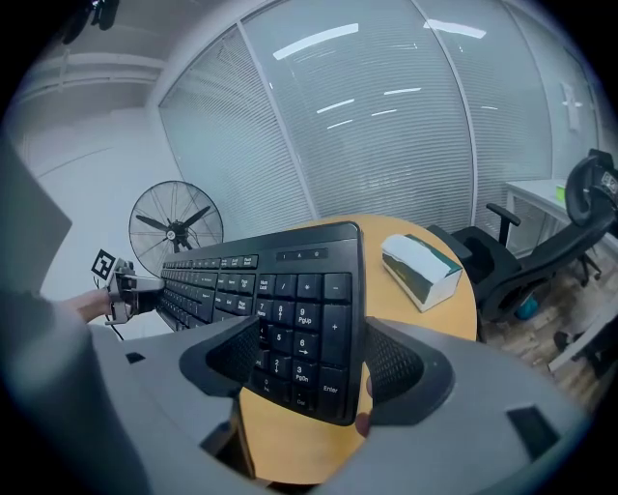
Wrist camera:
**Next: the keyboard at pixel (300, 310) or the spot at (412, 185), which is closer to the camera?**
keyboard at pixel (300, 310)

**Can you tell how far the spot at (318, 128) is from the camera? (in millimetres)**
675

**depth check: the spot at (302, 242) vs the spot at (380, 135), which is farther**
spot at (380, 135)

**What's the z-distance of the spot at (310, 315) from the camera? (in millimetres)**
95

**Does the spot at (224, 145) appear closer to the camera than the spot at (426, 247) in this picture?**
Nope

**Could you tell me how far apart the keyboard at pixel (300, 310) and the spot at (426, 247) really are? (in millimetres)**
260

